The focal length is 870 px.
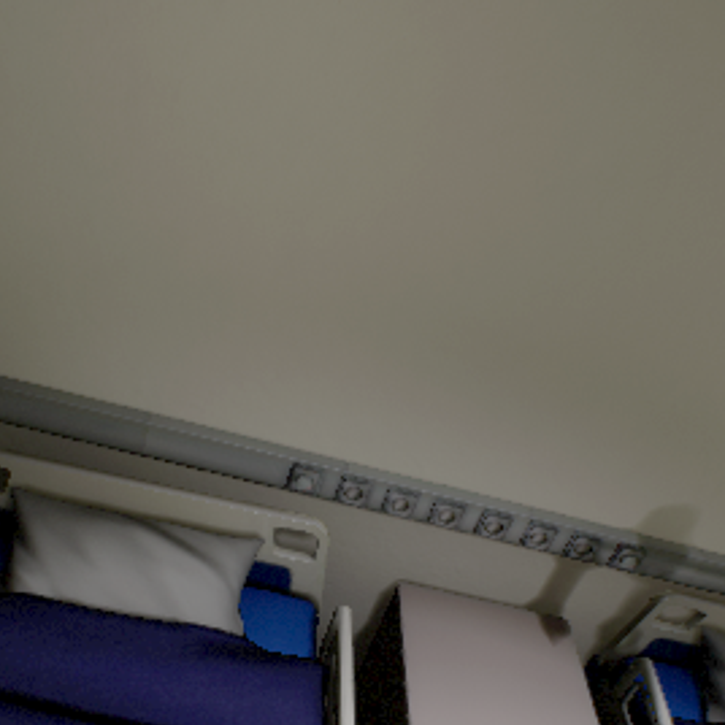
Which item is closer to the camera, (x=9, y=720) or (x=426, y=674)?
(x=9, y=720)

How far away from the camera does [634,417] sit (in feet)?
7.08

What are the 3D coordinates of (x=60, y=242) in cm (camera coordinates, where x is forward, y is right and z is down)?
(192, -65, -24)

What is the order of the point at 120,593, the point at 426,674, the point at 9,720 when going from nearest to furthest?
1. the point at 9,720
2. the point at 120,593
3. the point at 426,674

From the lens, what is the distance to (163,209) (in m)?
1.90

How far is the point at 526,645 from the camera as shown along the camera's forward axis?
2242mm

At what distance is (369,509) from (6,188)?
110 centimetres

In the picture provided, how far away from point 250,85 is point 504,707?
1.48 meters

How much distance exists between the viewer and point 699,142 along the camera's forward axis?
1.88 meters

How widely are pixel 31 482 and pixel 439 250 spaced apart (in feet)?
3.60

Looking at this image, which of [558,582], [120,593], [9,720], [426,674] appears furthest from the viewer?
[558,582]

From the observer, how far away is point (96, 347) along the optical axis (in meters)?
2.03

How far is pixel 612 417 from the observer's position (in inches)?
84.8

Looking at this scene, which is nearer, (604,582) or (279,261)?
(279,261)

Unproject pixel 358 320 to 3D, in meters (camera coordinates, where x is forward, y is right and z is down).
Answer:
(2.02, -0.01, -0.08)

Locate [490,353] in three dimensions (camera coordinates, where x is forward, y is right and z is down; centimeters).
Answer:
(207, 29, 0)

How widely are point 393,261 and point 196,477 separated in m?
0.74

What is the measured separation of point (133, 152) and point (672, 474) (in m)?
1.48

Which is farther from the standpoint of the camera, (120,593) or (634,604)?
(634,604)

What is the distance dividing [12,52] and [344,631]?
138 cm

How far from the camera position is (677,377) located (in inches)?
83.1

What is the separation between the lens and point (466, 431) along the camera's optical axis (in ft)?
7.09

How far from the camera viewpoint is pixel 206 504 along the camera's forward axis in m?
2.10
